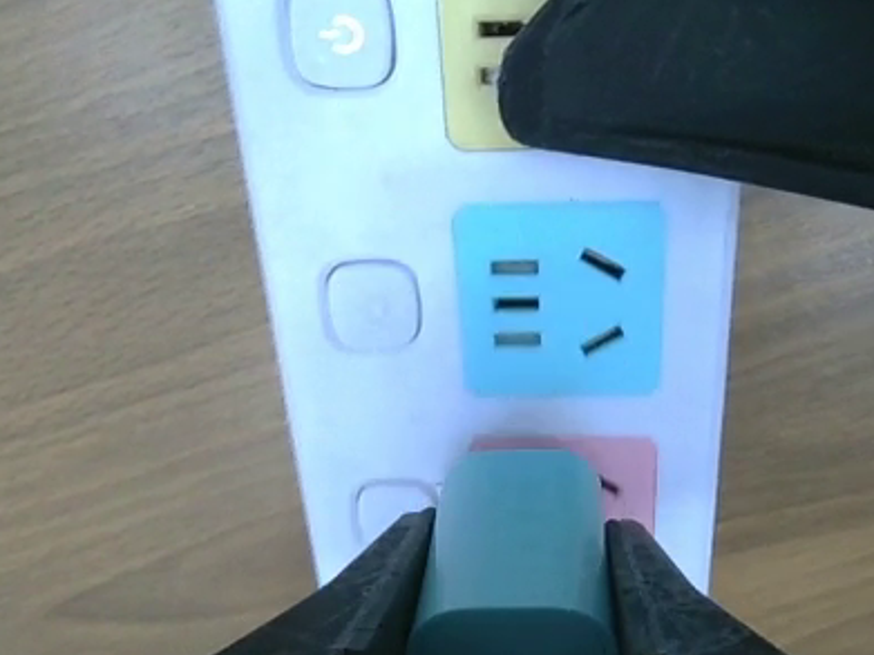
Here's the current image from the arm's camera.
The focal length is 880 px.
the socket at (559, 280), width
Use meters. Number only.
0.034

